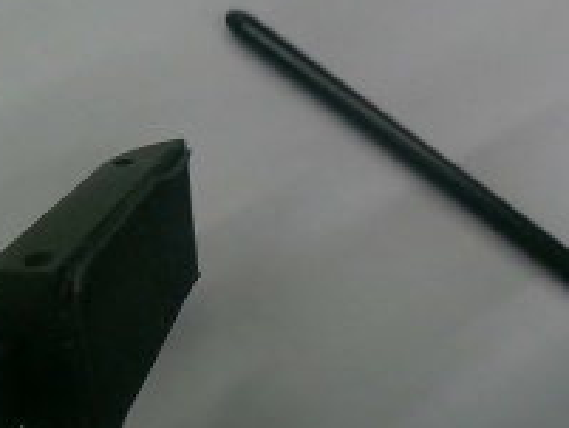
The distance from the handle at column 443, row 174 to point column 86, row 188 is 6.6cm.
When point column 86, row 188 and the handle at column 443, row 174 are compared by camera distance, the farther is the handle at column 443, row 174.
Point column 488, row 250 has a depth from the camera of 11.8cm.
